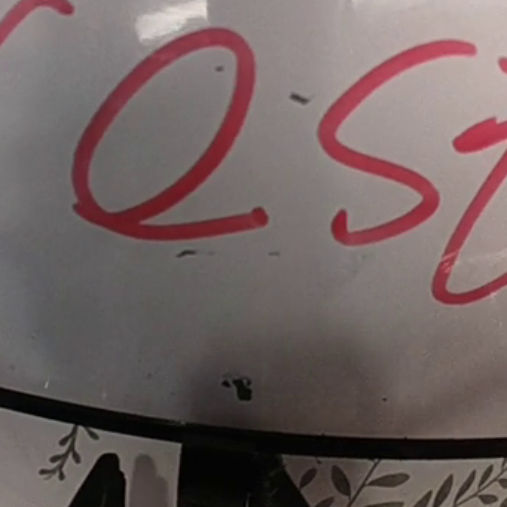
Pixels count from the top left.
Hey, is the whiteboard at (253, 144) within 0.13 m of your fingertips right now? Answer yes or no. yes
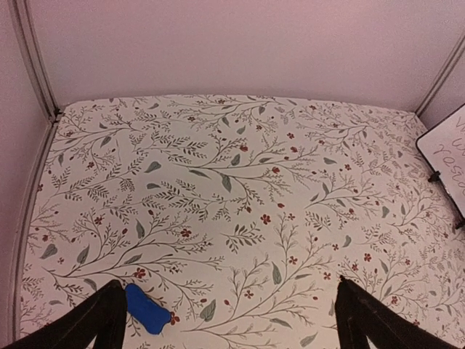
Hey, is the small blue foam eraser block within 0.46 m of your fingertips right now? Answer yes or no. yes
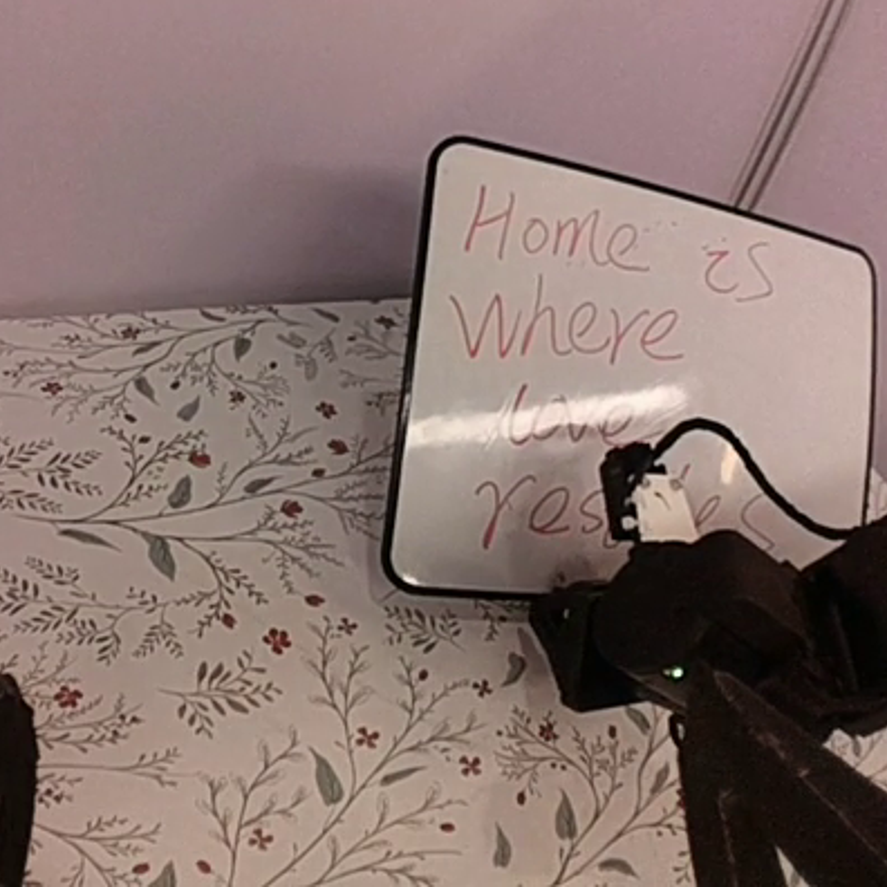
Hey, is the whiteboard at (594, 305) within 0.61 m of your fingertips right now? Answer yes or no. yes
